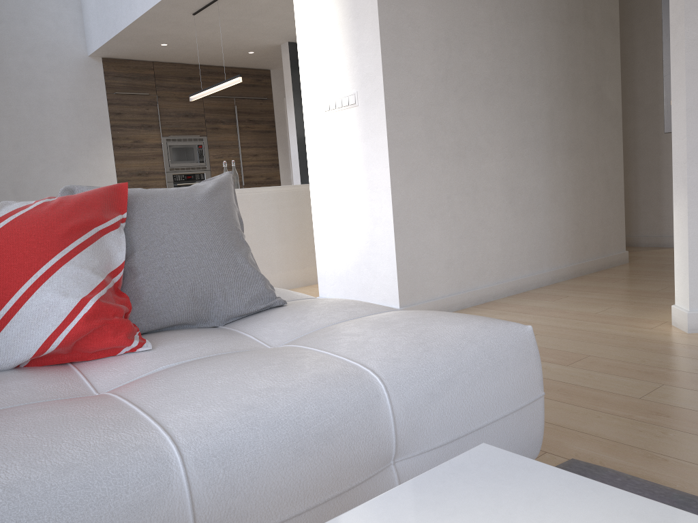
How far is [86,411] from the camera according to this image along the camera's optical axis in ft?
3.33

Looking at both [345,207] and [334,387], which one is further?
[345,207]

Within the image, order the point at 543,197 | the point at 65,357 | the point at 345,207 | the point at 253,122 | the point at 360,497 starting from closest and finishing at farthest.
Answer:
the point at 360,497 → the point at 65,357 → the point at 345,207 → the point at 543,197 → the point at 253,122

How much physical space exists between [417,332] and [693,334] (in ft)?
6.35

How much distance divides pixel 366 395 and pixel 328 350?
0.20 m

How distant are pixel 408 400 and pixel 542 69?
3526 mm

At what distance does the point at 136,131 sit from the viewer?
7.16 metres

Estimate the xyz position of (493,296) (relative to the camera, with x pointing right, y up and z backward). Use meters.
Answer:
(0.91, -0.22, -3.83)

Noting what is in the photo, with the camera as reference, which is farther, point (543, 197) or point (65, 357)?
point (543, 197)

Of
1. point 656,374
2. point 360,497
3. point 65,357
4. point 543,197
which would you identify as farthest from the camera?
point 543,197

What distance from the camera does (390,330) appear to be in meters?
1.39

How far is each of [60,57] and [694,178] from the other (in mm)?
6401

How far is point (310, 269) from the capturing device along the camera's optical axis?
5.10m

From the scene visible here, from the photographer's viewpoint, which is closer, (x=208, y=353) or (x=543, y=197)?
(x=208, y=353)

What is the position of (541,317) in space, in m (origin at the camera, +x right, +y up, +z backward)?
(1.04, -0.30, -3.27)

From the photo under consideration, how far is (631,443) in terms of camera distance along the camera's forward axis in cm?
168

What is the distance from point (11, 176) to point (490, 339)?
6.41 metres

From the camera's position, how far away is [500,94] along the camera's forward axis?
12.5ft

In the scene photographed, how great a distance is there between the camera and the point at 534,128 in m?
4.06

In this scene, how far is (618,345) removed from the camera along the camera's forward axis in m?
2.63

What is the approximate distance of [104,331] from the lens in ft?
4.46

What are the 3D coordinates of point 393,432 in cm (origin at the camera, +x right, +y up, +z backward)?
(8, -33, -115)

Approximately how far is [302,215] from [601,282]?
7.72 ft
